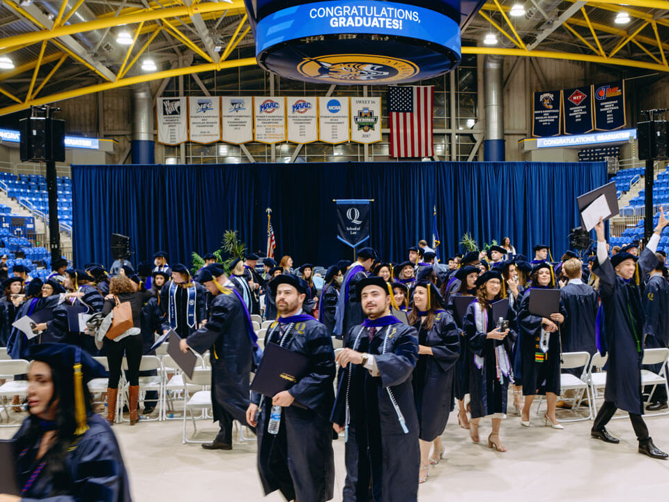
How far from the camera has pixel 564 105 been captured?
24984mm

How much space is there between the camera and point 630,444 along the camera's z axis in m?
5.15

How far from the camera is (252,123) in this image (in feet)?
79.2

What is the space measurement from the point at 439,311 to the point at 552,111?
76.5 feet

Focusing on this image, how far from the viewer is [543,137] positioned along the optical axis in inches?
991

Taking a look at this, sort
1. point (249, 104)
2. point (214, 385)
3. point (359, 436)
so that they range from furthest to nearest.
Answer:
1. point (249, 104)
2. point (214, 385)
3. point (359, 436)

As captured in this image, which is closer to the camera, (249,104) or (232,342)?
(232,342)

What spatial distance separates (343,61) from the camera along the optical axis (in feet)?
27.4

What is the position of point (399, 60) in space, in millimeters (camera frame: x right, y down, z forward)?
(907, -2646, 8338)

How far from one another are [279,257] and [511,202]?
765 cm

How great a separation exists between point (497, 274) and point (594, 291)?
6.63 feet

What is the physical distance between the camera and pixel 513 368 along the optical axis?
19.2 ft

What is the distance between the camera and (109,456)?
6.46 feet

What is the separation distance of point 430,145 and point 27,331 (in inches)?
780

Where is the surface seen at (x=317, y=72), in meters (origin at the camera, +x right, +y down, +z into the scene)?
(-0.25, -2.69, 9.06)

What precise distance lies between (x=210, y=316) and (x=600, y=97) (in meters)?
23.6

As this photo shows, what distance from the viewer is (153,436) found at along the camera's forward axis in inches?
228

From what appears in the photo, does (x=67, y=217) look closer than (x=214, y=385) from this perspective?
No

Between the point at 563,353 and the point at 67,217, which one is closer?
the point at 563,353

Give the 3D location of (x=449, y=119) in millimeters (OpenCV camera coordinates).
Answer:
(4864, -5566, 25394)

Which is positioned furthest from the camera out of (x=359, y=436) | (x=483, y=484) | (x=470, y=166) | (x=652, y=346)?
(x=470, y=166)

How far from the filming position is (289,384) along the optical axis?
3377 millimetres

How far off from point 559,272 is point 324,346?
21.2ft
